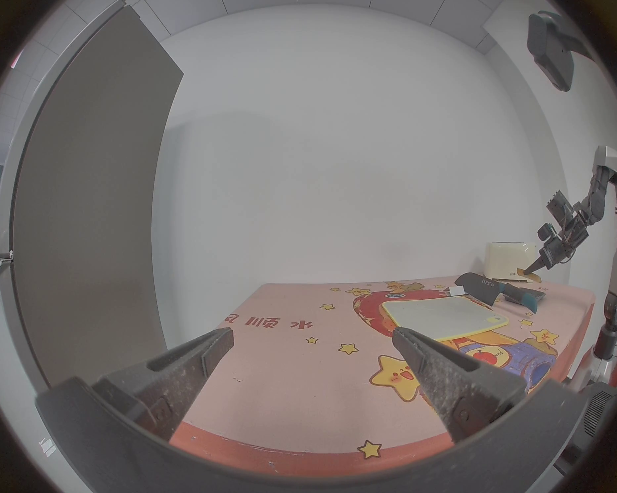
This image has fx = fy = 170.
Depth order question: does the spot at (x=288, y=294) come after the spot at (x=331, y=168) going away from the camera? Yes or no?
no
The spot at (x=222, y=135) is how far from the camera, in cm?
64.0 cm
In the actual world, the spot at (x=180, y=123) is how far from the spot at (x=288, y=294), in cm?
99.1 cm
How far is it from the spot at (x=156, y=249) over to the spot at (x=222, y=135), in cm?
61.6 cm
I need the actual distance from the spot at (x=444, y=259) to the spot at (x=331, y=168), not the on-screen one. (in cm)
63.6 cm
